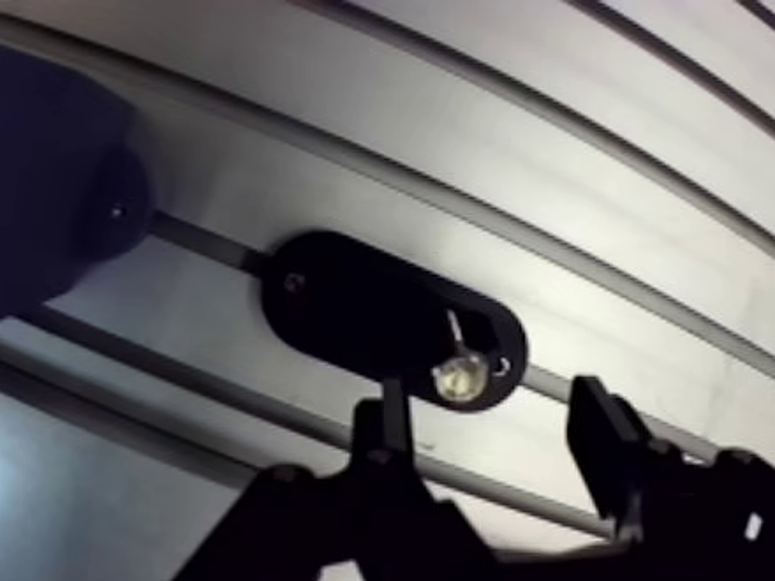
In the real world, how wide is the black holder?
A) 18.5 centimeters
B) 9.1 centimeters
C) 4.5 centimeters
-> C
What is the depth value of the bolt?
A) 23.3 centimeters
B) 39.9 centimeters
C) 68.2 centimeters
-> A
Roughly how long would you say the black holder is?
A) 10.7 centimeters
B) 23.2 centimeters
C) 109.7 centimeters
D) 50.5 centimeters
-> A
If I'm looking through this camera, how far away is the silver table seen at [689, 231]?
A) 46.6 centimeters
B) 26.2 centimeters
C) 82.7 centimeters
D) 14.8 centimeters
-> B
